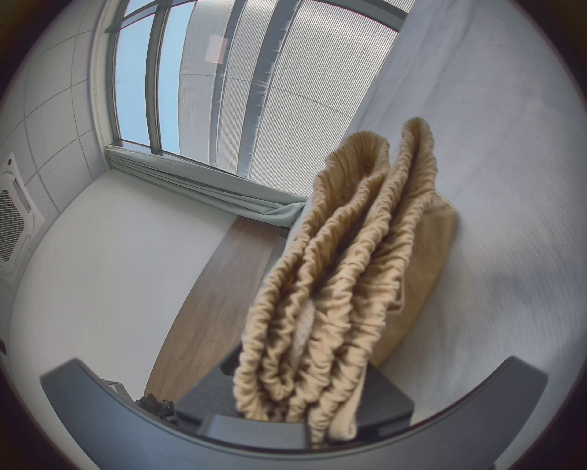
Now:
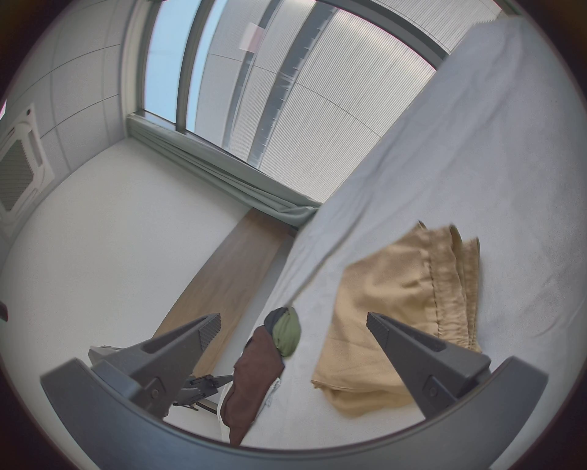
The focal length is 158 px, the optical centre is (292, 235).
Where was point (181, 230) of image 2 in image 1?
[170, 251]
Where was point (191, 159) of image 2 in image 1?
[170, 178]
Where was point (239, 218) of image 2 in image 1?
[226, 228]
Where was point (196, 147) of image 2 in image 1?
[173, 165]
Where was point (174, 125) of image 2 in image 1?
[149, 148]
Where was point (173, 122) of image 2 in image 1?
[148, 145]
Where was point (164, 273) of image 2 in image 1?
[157, 297]
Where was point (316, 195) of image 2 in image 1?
[306, 191]
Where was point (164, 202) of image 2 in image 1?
[150, 226]
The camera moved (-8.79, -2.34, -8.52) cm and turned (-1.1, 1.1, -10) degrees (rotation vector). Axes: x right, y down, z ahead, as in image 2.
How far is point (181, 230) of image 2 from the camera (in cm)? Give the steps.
Same point in image 1: (170, 251)
Lens distortion: too large to triangulate
Estimated depth ~ 106.3 cm
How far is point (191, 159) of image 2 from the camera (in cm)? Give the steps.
Same point in image 1: (170, 178)
Lens distortion: too large to triangulate
Estimated depth ~ 120.3 cm
